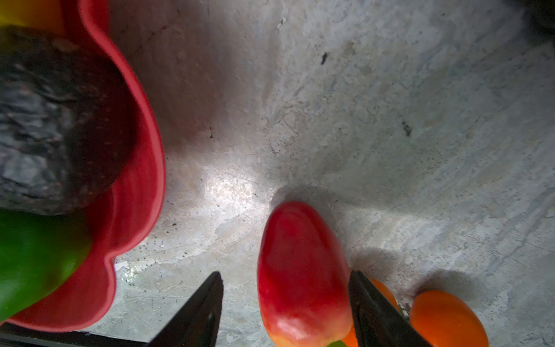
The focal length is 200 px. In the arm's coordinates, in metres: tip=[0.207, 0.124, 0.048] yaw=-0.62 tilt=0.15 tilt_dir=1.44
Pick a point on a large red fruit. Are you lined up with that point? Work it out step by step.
Large red fruit: at (303, 268)
Where the gripper would land: (284, 270)
Offset right in the image ≈ 0.010 m
Offset up in the image ≈ 0.001 m
Image right, in the arm's axes = (cos(yaw), sin(yaw)) = (cos(-0.62), sin(-0.62)) = (0.814, -0.581)
Image up, in the arm's axes = (-sin(yaw), cos(yaw)) = (0.581, 0.814)
Move = offset right · image right + offset up · image up = 0.010 · (0.814, -0.581) + 0.001 · (0.581, 0.814) = (0.009, -0.005) m
Target = tip + move = (0.207, 0.124) + (0.009, -0.005) = (0.216, 0.119) m
Distance to move = √(0.009² + (-0.005)²) = 0.010 m
Lined up (within 0.02 m)? 0.010 < 0.02, so yes
